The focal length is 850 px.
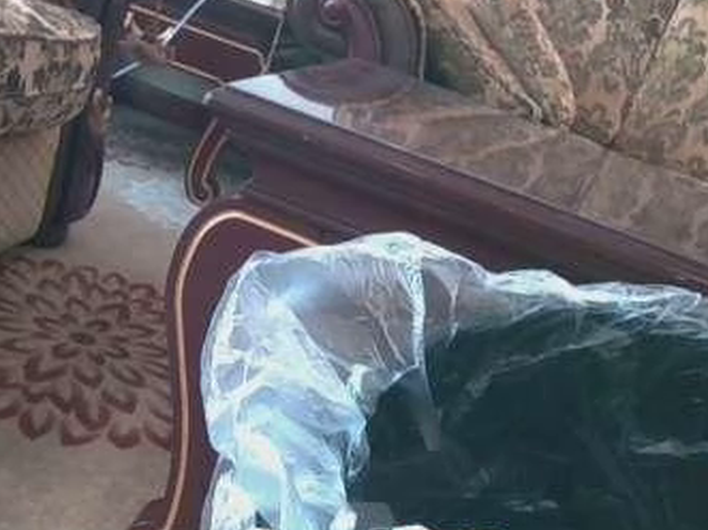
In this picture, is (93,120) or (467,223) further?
(93,120)

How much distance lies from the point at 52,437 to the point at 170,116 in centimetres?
193.1

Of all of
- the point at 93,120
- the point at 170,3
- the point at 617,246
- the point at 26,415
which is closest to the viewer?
the point at 617,246

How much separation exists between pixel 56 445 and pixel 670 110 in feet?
6.197

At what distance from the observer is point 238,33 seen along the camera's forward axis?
6.324 ft

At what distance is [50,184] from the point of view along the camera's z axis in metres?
1.409

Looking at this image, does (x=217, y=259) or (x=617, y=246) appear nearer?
(x=617, y=246)

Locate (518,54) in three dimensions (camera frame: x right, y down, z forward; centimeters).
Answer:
(35.5, -45.7, 192.1)

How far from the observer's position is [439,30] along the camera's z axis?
1.889 m

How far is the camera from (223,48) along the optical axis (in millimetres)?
1940

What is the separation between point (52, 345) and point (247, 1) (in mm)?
1012

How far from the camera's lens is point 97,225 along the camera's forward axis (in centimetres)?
169.7

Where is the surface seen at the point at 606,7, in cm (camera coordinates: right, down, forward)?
(64.8, -66.5, 230.8)

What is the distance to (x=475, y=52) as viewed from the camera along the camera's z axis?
189.7 cm

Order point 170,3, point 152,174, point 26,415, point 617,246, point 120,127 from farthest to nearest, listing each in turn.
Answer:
point 120,127 → point 152,174 → point 170,3 → point 26,415 → point 617,246

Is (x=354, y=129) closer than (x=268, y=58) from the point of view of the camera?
Yes

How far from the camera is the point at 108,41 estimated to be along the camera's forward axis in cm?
138.3

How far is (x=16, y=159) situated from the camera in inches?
49.22

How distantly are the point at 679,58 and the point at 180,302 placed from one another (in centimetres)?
193.8

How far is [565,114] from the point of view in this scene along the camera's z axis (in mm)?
1948

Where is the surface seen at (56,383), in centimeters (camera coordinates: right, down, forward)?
(-40.4, 16.1, 110.6)

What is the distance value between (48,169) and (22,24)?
0.385 metres

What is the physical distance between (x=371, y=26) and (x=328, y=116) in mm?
1178
